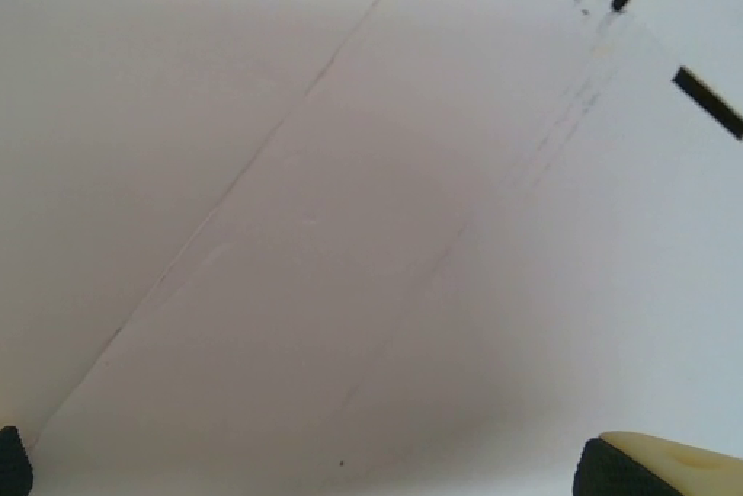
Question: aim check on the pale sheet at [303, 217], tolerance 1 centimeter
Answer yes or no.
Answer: no

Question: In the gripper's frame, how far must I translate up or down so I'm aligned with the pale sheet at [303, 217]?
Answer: up by 2.6 centimeters

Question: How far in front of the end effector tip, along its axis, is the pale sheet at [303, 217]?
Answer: ~3.8 centimeters

